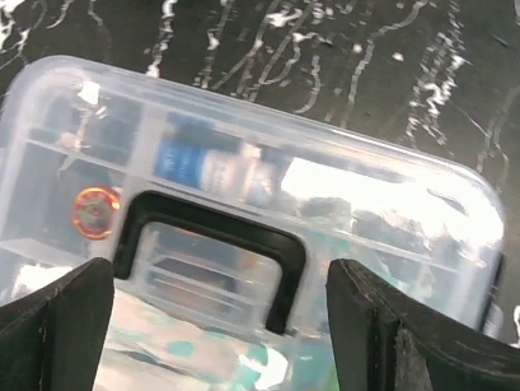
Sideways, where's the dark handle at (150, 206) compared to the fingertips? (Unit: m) left by 0.031
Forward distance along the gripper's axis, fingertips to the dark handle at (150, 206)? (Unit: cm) 5.2
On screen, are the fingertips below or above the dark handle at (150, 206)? below
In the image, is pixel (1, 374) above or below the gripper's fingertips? below
